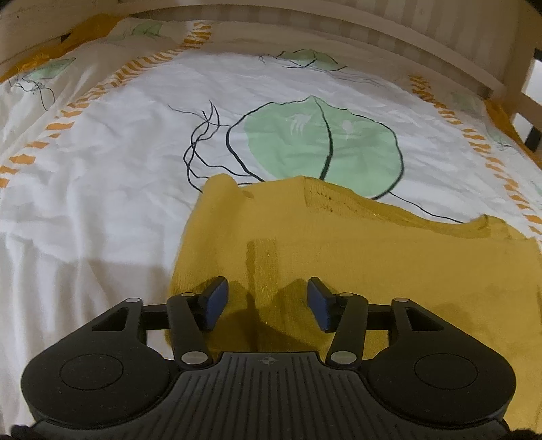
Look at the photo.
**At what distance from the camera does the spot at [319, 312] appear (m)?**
approximately 0.118 metres

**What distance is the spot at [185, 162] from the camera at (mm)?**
approximately 248 millimetres

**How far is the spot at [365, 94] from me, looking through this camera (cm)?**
approximately 48.8 centimetres

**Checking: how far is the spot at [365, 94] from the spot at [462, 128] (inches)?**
approximately 12.3 inches

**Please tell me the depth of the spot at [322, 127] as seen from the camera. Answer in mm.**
approximately 352 millimetres

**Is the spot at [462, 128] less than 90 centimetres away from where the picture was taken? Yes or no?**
yes

